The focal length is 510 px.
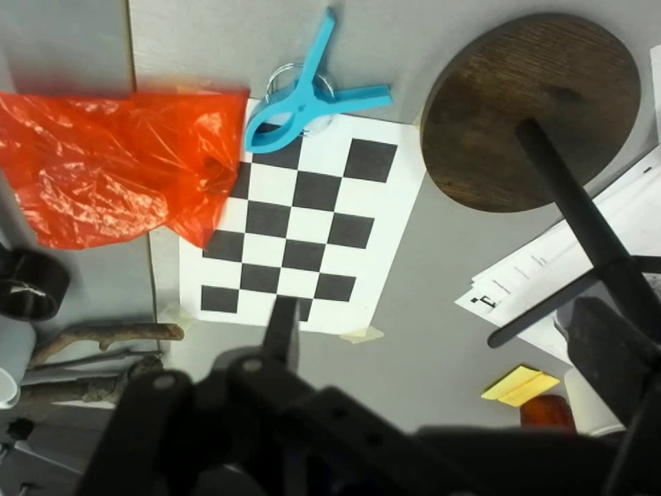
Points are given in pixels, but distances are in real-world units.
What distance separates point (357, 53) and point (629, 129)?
0.736 ft

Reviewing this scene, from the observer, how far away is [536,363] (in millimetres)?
636

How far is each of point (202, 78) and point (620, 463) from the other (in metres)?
0.38

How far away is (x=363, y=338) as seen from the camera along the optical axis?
0.60 metres

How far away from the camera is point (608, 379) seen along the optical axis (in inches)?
5.33

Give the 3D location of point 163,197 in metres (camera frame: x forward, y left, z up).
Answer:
(0.439, 0.145, 0.044)

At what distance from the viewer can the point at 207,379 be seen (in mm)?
119

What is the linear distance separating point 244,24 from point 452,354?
0.45 metres

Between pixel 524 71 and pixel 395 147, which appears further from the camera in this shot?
pixel 395 147

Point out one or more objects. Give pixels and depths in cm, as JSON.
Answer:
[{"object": "black stand", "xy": [584, 206], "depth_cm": 30.5}, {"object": "blue clamp", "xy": [305, 103], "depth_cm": 38.2}]

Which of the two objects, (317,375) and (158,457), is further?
(317,375)

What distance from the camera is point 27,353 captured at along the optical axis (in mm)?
564

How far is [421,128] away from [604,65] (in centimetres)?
13.7

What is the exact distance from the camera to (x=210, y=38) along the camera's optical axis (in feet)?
1.21

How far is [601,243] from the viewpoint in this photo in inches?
11.11

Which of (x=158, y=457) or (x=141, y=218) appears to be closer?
(x=158, y=457)

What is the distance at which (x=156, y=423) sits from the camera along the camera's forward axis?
3.76 inches

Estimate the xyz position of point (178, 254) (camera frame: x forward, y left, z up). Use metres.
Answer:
(0.510, 0.153, -0.007)
